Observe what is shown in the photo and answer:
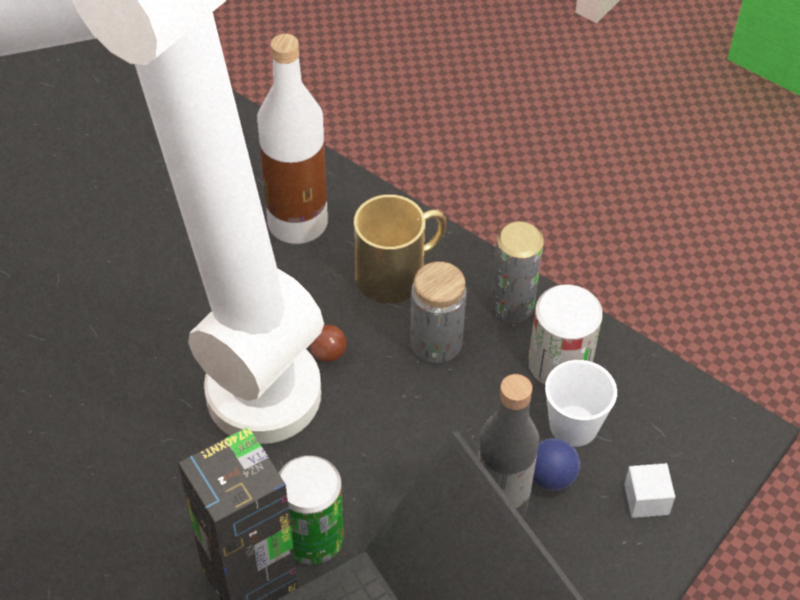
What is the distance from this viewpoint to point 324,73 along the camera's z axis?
10.760 ft

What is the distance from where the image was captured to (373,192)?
1829 mm

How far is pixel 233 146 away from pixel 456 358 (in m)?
0.474

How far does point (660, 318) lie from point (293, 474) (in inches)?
61.80

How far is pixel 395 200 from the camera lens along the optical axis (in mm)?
1690

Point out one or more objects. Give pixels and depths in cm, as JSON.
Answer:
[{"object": "jar", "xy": [437, 312], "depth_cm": 158.5}, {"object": "ball", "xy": [329, 344], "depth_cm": 163.8}]

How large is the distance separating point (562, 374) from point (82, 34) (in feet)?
2.145

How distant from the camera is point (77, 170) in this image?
1.846 meters

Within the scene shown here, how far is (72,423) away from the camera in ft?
5.297

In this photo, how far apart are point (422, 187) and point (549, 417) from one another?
60.28 inches

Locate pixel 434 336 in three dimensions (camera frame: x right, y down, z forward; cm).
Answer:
(3.9, 4.2, 162.1)

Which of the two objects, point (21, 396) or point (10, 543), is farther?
point (21, 396)

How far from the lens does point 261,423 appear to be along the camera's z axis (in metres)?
1.576

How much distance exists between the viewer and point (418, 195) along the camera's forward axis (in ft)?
10.034

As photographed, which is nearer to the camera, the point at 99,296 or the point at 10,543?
the point at 10,543

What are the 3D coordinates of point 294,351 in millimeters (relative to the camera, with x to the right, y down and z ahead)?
(-113, 55, 1521)

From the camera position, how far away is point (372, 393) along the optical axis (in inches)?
64.70
